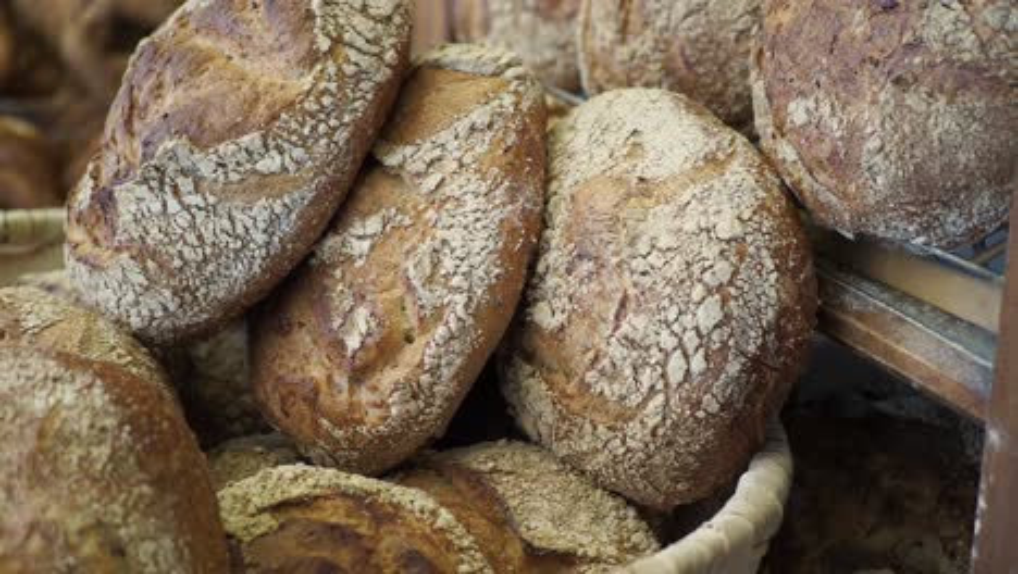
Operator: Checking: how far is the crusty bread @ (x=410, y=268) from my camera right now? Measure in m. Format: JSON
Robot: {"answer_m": 0.978}
